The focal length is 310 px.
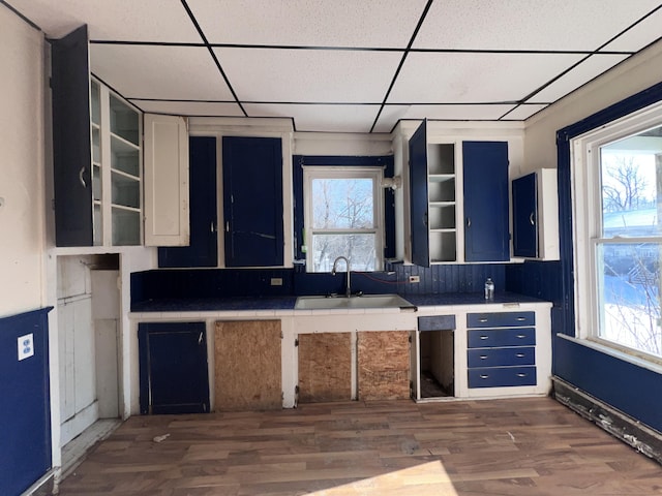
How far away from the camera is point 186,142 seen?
2734mm

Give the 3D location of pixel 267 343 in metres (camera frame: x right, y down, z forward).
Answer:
(-0.52, 0.78, 2.54)

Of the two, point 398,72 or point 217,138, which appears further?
point 217,138

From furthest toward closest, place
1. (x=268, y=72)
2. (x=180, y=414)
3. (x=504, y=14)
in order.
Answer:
1. (x=180, y=414)
2. (x=268, y=72)
3. (x=504, y=14)

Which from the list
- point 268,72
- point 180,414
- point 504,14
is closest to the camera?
point 504,14

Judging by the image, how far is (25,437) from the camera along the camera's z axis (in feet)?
5.16

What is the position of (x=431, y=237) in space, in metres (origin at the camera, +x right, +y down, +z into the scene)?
(1.03, -0.11, 3.20)

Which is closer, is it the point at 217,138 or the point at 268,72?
the point at 268,72

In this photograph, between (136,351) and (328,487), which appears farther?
(136,351)

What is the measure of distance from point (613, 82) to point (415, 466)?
2816mm

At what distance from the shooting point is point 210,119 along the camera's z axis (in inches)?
109

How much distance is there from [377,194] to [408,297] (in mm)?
1098

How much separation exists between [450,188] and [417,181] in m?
0.72

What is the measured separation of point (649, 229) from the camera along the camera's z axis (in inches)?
79.2

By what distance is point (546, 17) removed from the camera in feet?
5.11

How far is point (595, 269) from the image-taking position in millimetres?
2420

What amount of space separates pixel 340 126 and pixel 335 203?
752 millimetres

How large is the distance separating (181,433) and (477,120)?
11.7 ft

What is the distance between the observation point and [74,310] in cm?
229

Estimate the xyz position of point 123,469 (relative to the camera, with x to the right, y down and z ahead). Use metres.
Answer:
(-1.27, 1.35, 1.90)

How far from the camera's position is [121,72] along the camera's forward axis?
201cm

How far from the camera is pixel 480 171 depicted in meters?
2.91

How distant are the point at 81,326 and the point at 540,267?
3.83m
